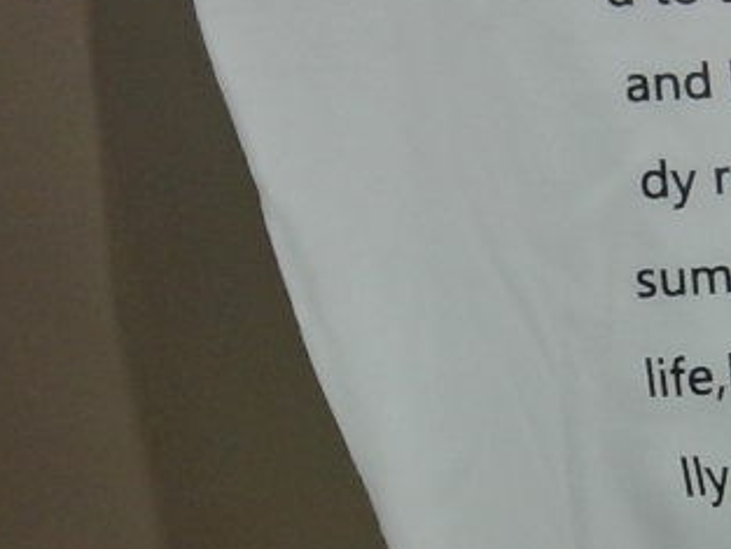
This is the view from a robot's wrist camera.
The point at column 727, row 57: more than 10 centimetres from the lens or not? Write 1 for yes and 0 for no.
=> 1
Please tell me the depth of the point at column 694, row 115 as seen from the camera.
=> Around 24.5 centimetres.
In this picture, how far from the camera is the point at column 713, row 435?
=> Around 23.1 centimetres.
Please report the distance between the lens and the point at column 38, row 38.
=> Around 24.4 centimetres.
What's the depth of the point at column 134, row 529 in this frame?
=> Around 22.5 centimetres.
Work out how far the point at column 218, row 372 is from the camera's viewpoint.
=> Around 23.2 centimetres.
